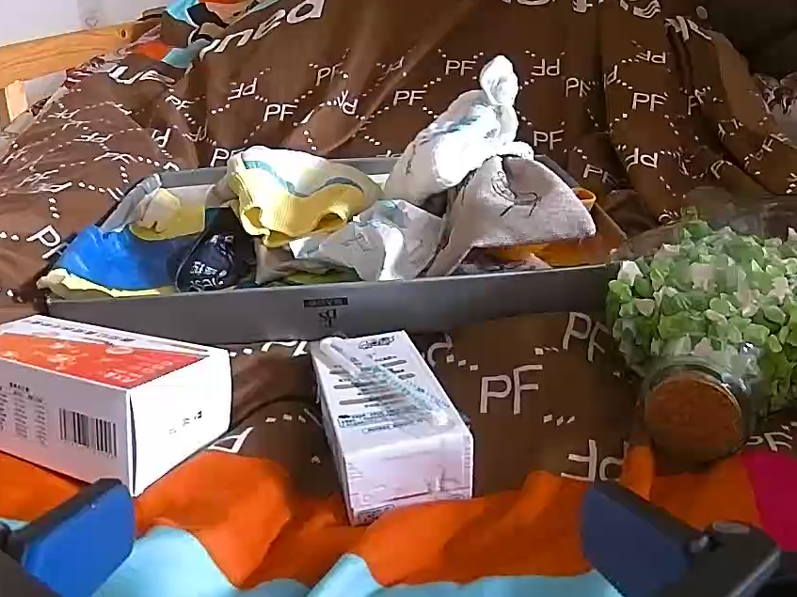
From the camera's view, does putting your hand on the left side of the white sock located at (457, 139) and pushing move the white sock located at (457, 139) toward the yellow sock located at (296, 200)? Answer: no
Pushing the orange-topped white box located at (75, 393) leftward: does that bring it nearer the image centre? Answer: no
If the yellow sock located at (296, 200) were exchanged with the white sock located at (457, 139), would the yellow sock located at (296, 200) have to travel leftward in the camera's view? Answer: no
